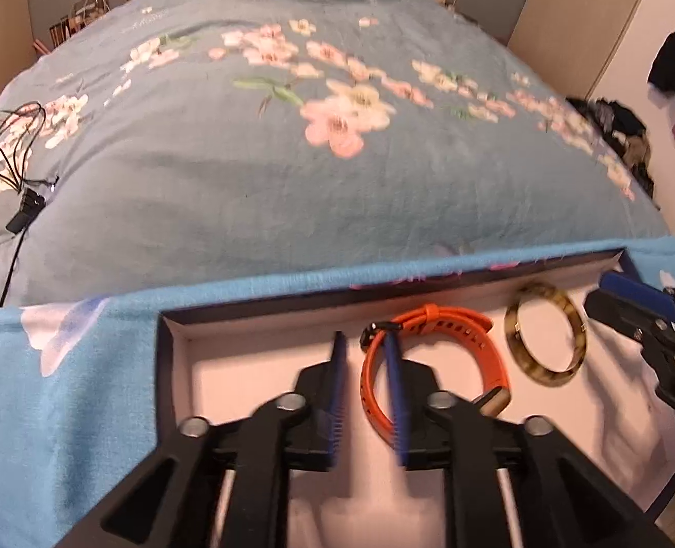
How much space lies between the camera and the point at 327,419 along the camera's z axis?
0.261 ft

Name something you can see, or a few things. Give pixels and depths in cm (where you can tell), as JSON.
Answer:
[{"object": "orange watch", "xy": [434, 366]}, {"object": "floral duvet", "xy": [258, 159], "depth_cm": 27.4}, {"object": "light blue towel", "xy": [26, 391]}, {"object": "shallow dark-rimmed box", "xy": [176, 340], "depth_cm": 12.4}, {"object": "mottled bangle", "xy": [547, 335]}]

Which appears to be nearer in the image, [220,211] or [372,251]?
[220,211]

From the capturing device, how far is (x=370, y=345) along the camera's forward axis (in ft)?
0.442

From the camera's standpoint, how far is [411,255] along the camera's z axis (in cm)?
29.2

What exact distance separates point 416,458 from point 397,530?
0.072m

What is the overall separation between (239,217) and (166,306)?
15.5cm

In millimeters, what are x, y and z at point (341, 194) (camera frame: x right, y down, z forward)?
(4, -72, 285)

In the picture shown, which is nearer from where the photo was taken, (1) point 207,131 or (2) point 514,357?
(2) point 514,357

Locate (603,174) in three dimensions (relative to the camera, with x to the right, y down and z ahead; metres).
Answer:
(0.522, -0.194, 0.441)

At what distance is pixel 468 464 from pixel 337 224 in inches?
9.56

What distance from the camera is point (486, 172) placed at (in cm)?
32.9

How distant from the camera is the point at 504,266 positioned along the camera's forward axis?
149 mm

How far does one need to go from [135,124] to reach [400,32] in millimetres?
745

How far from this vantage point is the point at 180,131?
268mm

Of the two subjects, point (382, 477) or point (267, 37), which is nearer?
point (382, 477)

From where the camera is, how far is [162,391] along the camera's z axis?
4.12 inches

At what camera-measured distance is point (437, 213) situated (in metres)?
0.302
